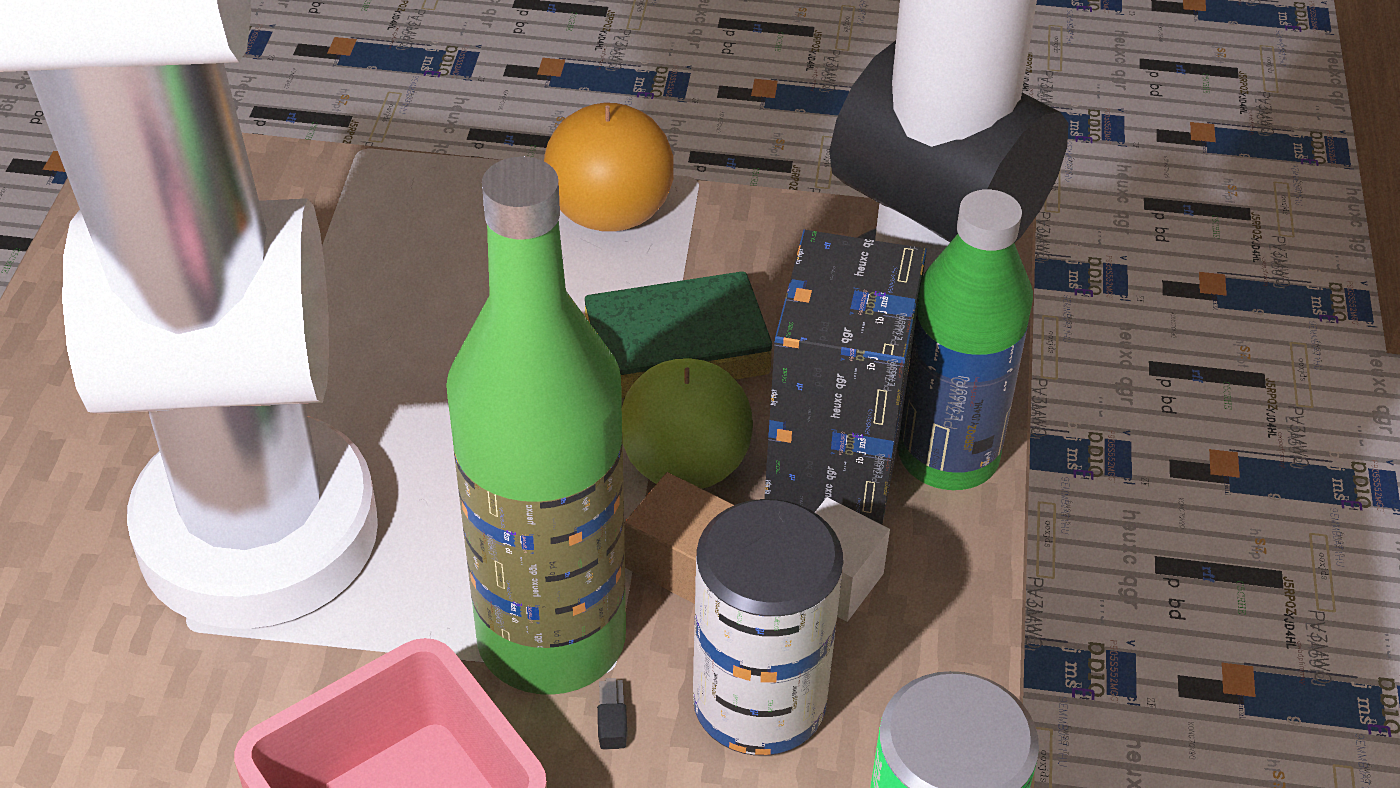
Of the bottle at (x=538, y=454) and the sponge at (x=683, y=326), which one is farther from the camera? Reply in plain English.
Answer: the sponge
So how far is the sponge at (x=683, y=326) from the can at (x=765, y=625)? Reply in plain English.
Answer: roughly 11.2 inches
So how far away from us is the point at (x=542, y=605) in this picture? Reply in plain English.
Answer: Close to 34.9 inches.
Work out how much farther the point at (x=1169, y=703) lies from the camera than the plug at (x=612, y=715) does. Reply in plain English.
Answer: Just about 35.7 inches.
